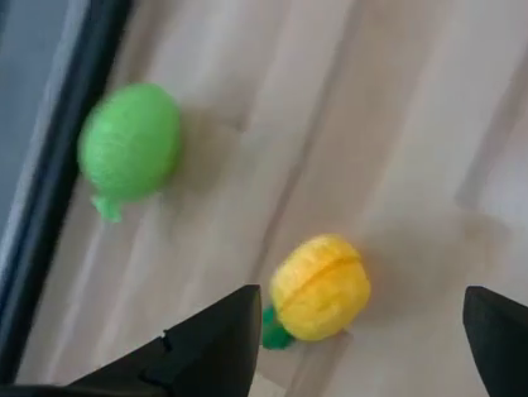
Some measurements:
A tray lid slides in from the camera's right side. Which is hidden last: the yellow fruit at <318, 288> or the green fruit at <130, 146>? the green fruit
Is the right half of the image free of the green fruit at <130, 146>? yes
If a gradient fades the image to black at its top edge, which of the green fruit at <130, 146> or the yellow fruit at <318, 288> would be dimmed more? the green fruit
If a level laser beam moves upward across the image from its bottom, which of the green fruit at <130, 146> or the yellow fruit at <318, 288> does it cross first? the yellow fruit
